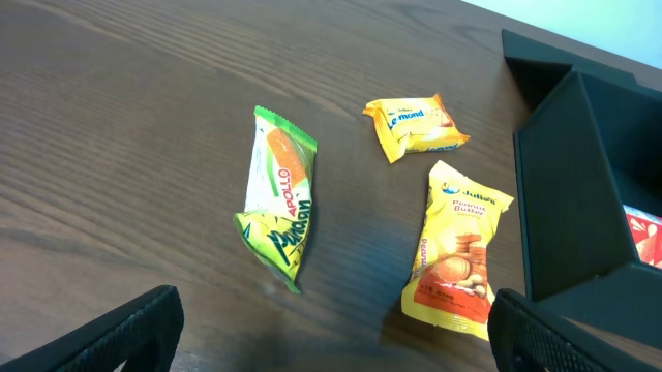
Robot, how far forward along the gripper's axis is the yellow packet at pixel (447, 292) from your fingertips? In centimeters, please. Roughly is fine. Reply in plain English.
The fingertips would come level with the yellow packet at pixel (447, 292) after a forward move of 8 cm.
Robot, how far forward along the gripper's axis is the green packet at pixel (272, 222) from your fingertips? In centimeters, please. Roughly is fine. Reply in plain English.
The fingertips would come level with the green packet at pixel (272, 222) after a forward move of 10 cm.
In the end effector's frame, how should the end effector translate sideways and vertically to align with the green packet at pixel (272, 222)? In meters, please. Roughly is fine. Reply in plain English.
The alignment correction needed for the green packet at pixel (272, 222) in the gripper frame is 0.03 m to the left and 0.03 m down.
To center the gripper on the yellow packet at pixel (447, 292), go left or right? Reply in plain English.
Compared with the jaws, the yellow packet at pixel (447, 292) is off to the right.
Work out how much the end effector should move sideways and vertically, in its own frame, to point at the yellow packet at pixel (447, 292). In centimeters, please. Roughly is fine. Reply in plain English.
In the tool frame, pointing the fingers straight at the yellow packet at pixel (447, 292) calls for a shift of 7 cm to the right and 7 cm down.
